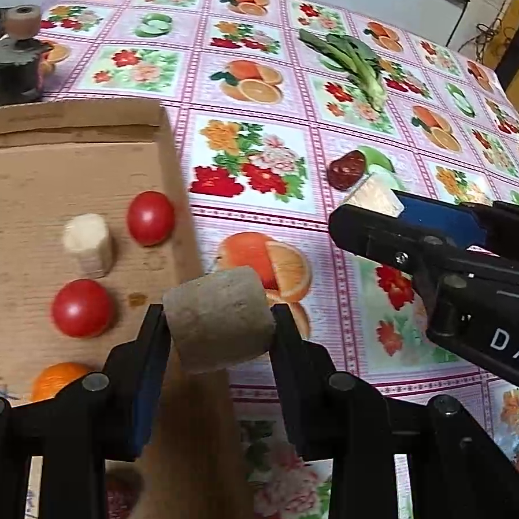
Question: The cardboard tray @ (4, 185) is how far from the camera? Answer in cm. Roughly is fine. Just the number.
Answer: 23

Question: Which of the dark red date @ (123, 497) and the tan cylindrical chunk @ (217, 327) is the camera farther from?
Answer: dark red date

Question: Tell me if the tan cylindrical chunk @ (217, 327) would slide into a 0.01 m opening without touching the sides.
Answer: nope

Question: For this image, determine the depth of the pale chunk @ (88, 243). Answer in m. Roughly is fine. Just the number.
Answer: 0.18

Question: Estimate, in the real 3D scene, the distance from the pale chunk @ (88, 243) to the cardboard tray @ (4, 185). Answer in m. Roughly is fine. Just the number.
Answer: 0.11

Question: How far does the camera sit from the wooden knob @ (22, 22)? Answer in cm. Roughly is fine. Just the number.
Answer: 23

